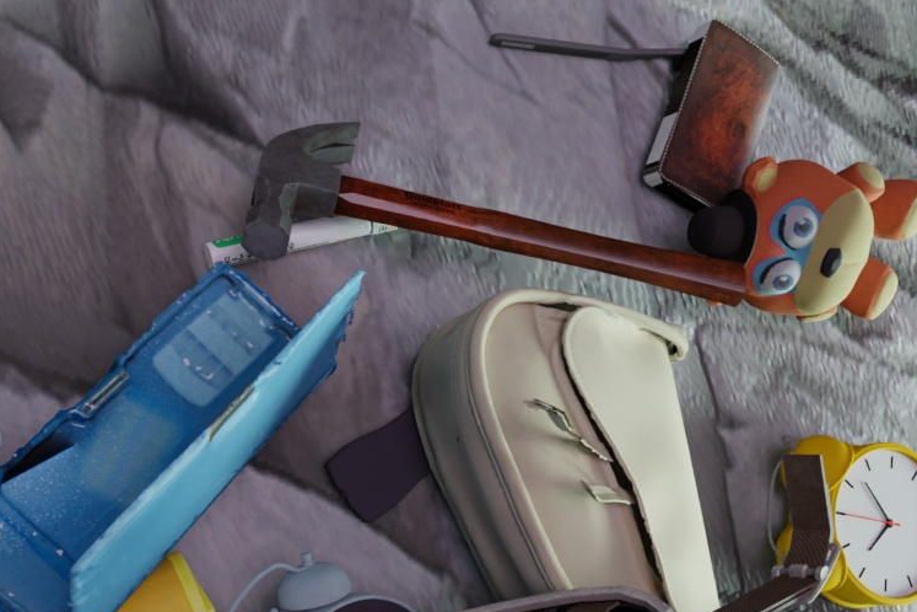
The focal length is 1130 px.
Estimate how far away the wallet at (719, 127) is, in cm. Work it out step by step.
Opposite edges: (740, 34), (681, 204)
Real size ≈ 12.4 cm
Size in pixels = sqrt((740 - 681)^2 + (204 - 34)^2) = 180 px
Distance from the camera = focal length * real size / size in pixels = 1130 * 12.4 / 180 = 77.8 cm
